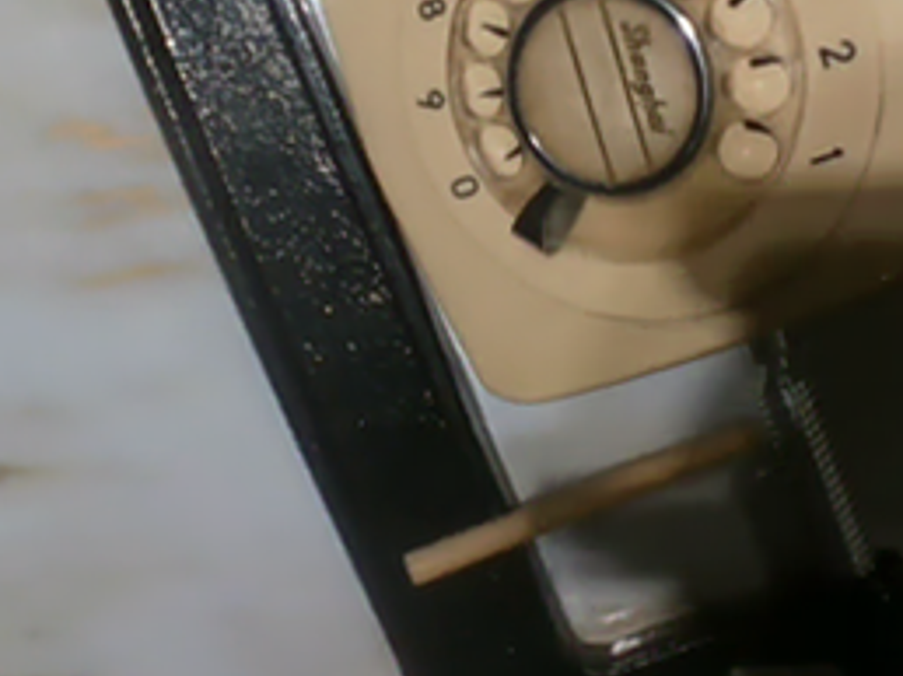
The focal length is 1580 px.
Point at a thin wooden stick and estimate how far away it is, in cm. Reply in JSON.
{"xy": [659, 467], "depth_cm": 42.1}
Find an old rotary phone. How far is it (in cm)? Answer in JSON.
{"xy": [684, 19], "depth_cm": 31.7}
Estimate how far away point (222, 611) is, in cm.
43.2
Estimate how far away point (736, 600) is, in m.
0.436
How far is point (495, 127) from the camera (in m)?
0.354
